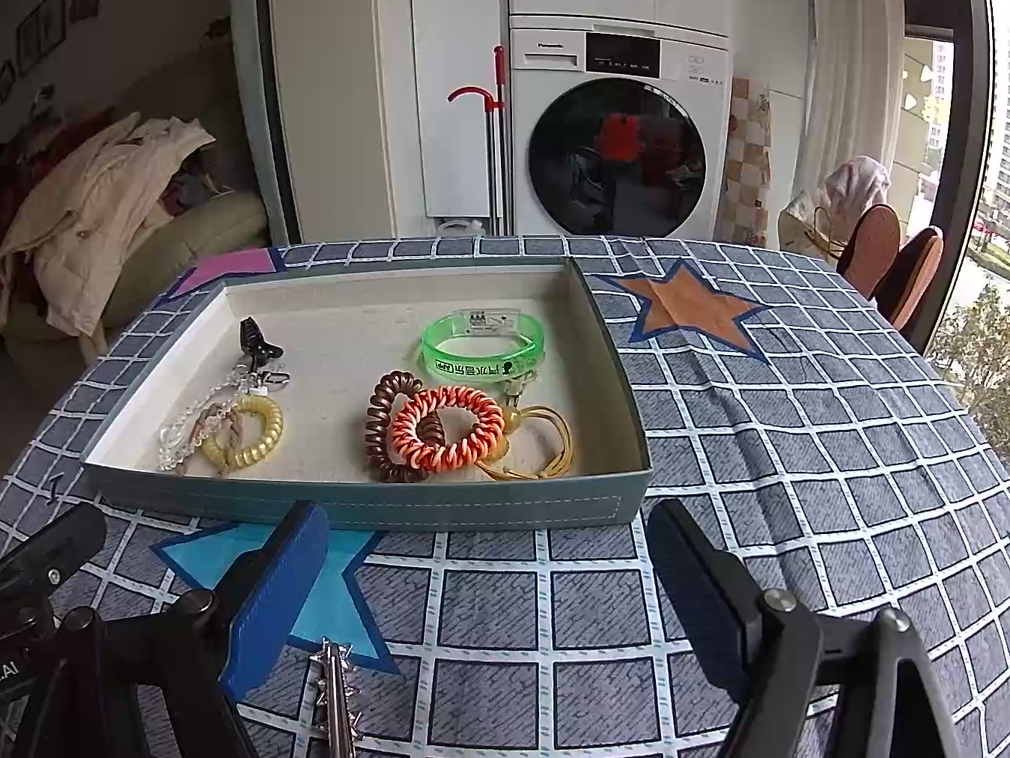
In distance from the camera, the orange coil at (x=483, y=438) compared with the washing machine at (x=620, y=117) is closer.
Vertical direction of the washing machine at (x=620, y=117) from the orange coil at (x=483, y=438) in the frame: up
